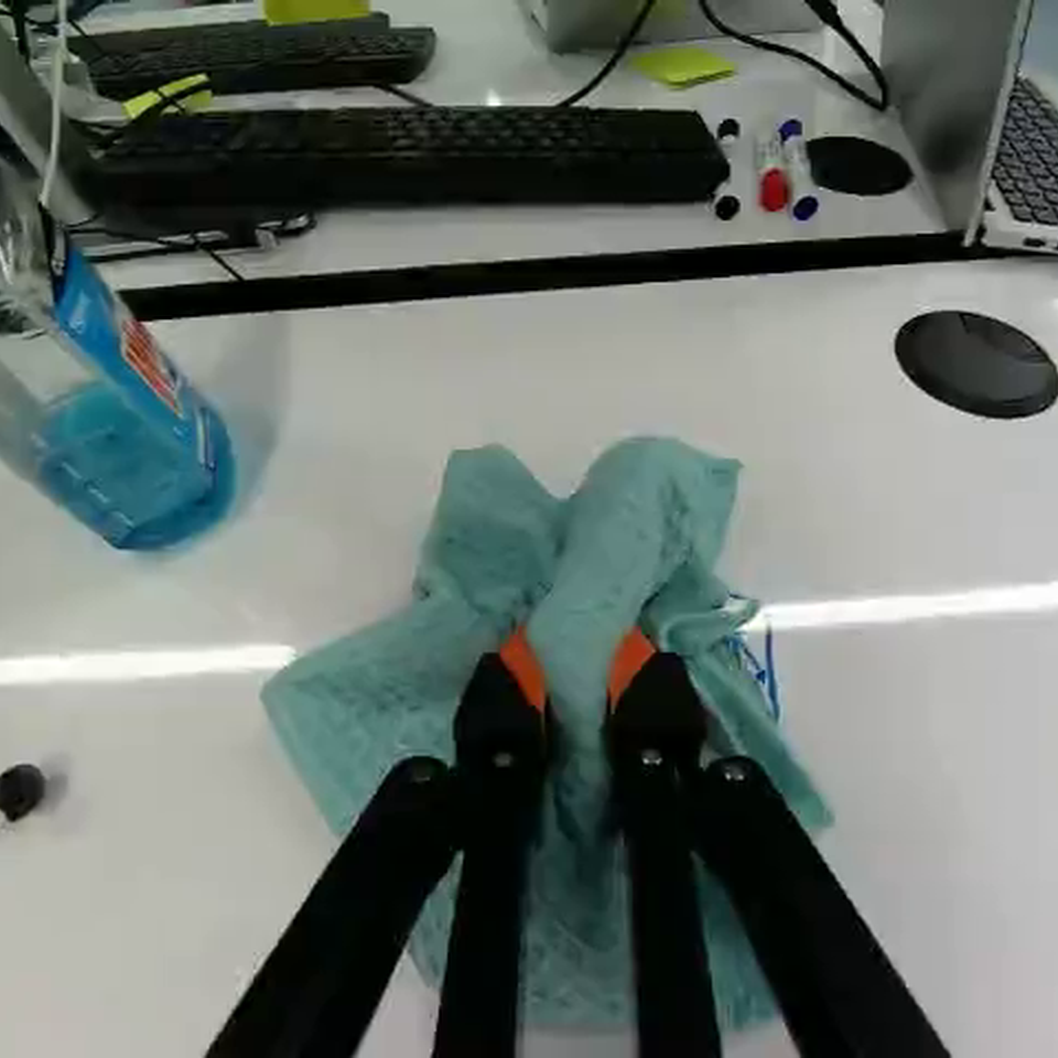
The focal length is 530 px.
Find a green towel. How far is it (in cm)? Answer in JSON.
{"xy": [613, 556], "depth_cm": 15.7}
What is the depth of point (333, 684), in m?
0.179
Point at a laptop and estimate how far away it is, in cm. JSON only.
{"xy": [1041, 164], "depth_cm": 38.4}
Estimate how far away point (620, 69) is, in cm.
49.4
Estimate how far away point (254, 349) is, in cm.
30.8
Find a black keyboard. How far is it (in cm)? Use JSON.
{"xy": [364, 155], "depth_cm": 35.1}
